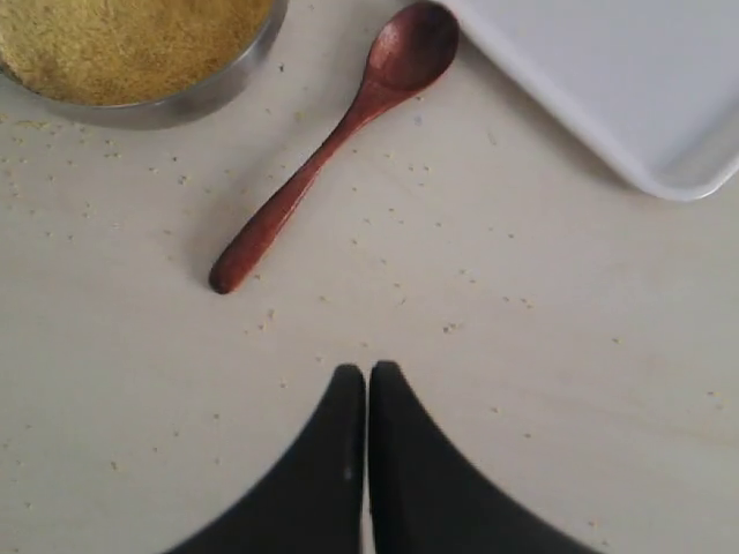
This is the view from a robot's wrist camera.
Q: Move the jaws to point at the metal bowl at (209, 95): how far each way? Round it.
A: 6 cm to the left / 5 cm up
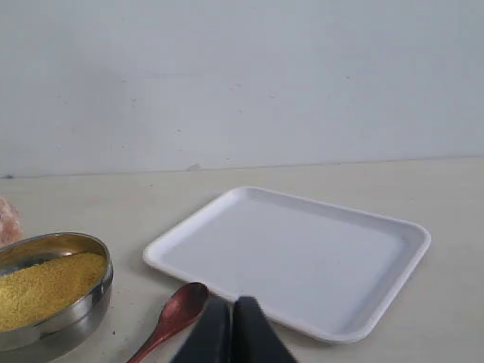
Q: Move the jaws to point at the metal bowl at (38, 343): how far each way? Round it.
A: 15 cm to the left / 15 cm down
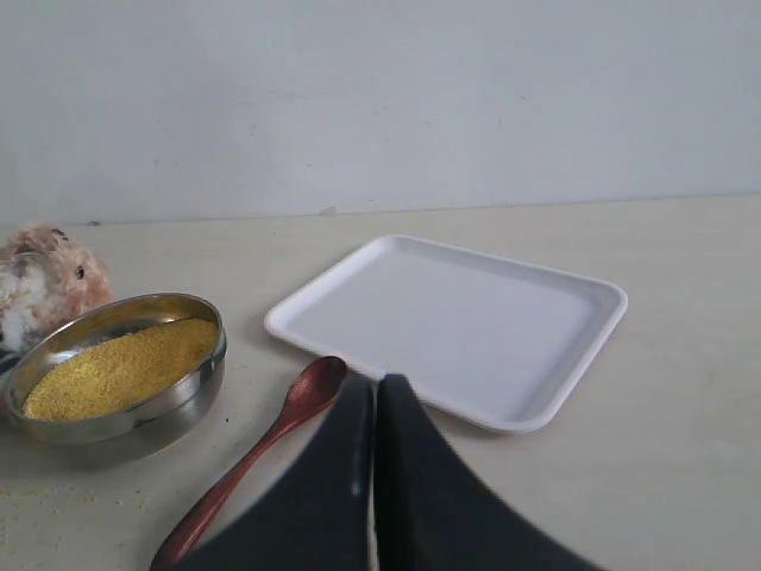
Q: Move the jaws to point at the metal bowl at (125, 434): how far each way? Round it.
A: 15 cm to the left / 15 cm down
